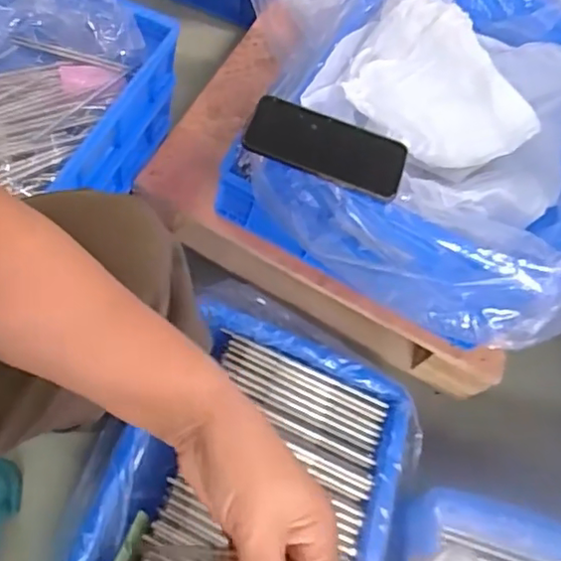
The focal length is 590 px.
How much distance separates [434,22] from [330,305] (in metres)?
0.435

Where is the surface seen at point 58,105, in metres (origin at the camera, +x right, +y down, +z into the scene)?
(-0.302, -0.234, 0.741)

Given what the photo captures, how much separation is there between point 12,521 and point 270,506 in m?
0.564

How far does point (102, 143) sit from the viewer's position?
2.346ft

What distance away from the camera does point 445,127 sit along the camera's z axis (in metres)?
0.700

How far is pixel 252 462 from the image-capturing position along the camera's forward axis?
0.346 metres

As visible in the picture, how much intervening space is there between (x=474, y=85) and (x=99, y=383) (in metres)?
0.524

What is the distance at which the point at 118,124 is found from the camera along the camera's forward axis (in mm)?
728

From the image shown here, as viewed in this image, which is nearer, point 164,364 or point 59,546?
point 164,364

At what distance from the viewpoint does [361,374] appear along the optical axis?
32.84 inches

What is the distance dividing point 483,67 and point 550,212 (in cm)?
16.6

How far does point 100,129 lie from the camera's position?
696mm

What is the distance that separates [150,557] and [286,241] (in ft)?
1.337

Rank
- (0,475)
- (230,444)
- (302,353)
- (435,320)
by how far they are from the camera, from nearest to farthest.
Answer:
(230,444)
(435,320)
(0,475)
(302,353)

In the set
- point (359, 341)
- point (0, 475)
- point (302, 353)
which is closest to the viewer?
point (0, 475)

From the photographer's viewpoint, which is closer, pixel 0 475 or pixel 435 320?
pixel 435 320

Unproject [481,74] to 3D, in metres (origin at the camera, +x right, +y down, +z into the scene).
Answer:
(0.213, -0.226, 0.664)

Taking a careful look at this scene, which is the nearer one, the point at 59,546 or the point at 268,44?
the point at 59,546

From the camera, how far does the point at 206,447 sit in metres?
0.348

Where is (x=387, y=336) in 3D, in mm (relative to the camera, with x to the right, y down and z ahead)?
(142, 70, 924)

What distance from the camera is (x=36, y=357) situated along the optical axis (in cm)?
36.4

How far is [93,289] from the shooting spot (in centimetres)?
35.7

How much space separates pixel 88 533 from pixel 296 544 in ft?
1.388
